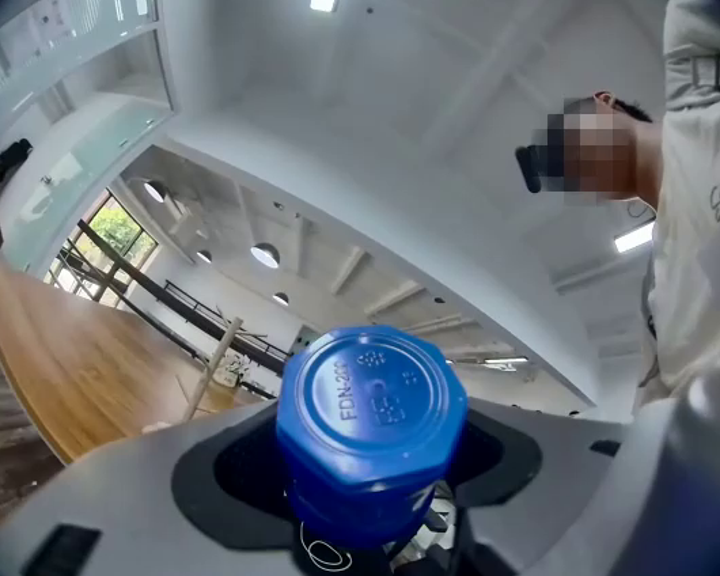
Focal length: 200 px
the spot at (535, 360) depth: 2.07 m
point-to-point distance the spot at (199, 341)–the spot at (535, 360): 8.26 m
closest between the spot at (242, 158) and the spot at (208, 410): the spot at (208, 410)
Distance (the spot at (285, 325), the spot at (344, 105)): 6.28 m
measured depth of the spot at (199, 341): 5.51 m
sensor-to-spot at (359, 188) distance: 1.78 m
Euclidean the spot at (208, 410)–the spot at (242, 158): 1.94 m
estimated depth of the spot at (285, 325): 6.67 m
